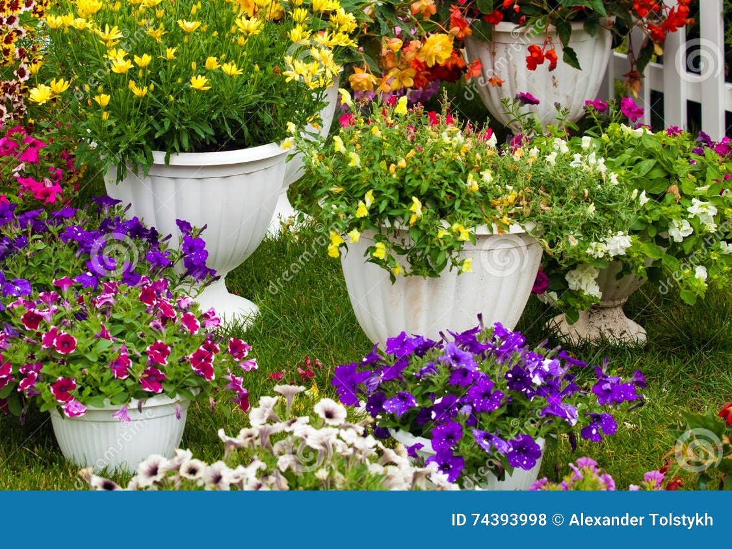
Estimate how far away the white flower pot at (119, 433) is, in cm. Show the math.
Edges: (54, 435), (187, 417)
Actual span ≈ 26.8 cm
Apparent span = √((187 − 54)² + (435 − 417)²) = 134 px
Focal length ≈ 2350 px
Distance = focal length × actual span / apparent span = 2350 × 26.8 / 134 = 470.0 cm
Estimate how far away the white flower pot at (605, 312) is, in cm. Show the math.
Edges: (550, 329), (644, 329)
Actual span ≈ 23.3 cm
Apparent span = 644 − 550 = 94 px
Distance = focal length × actual span / apparent span = 2350 × 23.3 / 94 = 582.5 cm
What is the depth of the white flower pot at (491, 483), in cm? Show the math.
Edges: (391, 435), (544, 445)
Actual span ≈ 29.1 cm
Apparent span = √((544 − 391)² + (445 − 435)²) = 153 px
Distance = focal length × actual span / apparent span = 2350 × 29.1 / 153 = 447.0 cm
